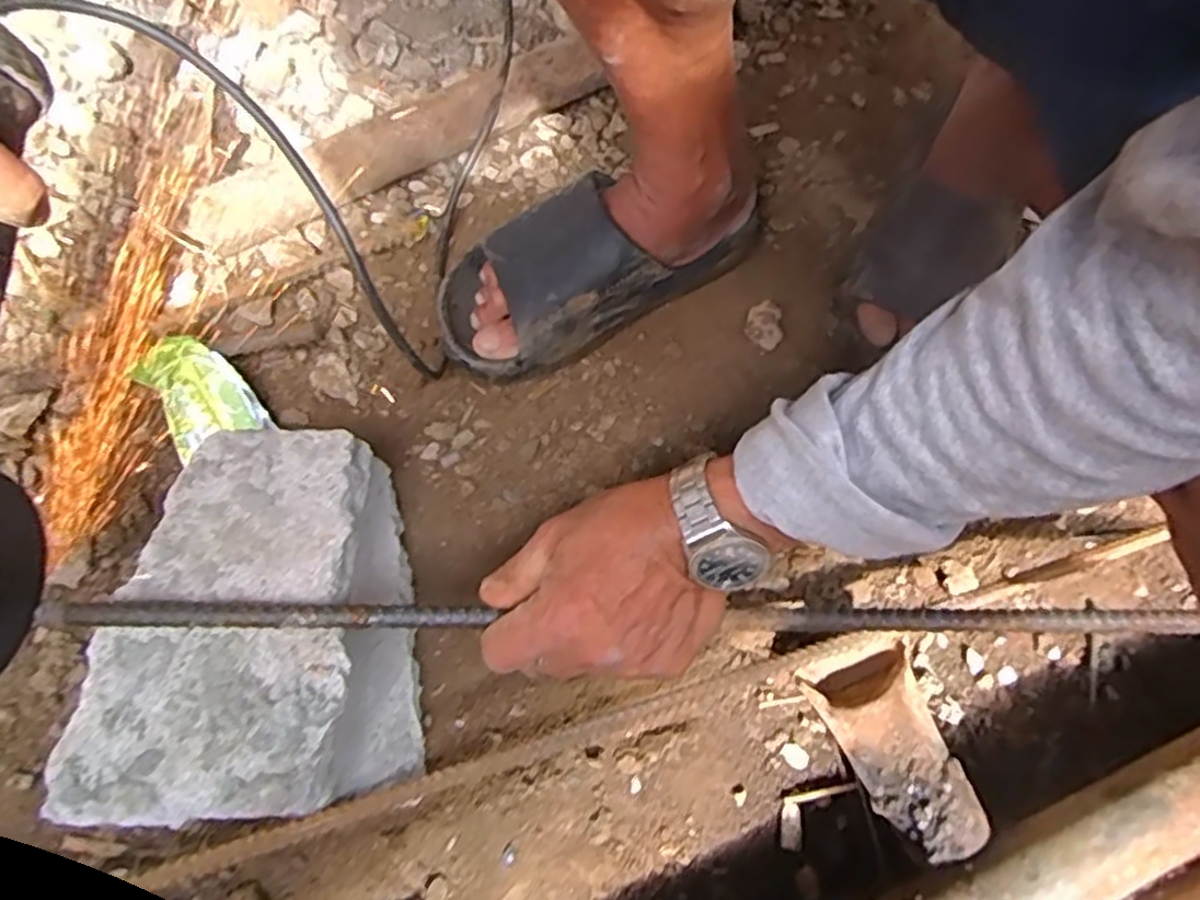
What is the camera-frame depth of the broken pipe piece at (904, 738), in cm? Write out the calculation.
Edges: (845, 651), (948, 864)
True span across the line of sight ≈ 13.6 cm
Span in the image = √((948 - 845)² + (864 - 651)²) = 237 px
Focal length ≈ 730 px
Distance = focal length × true span / span in the image = 730 × 13.6 / 237 = 41.9 cm
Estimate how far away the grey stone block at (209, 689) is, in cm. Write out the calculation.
Edges: (232, 431), (232, 819)
True span across the line of sight ≈ 21.6 cm
Span in the image = 819 - 431 = 388 px
Distance = focal length × true span / span in the image = 730 × 21.6 / 388 = 40.6 cm
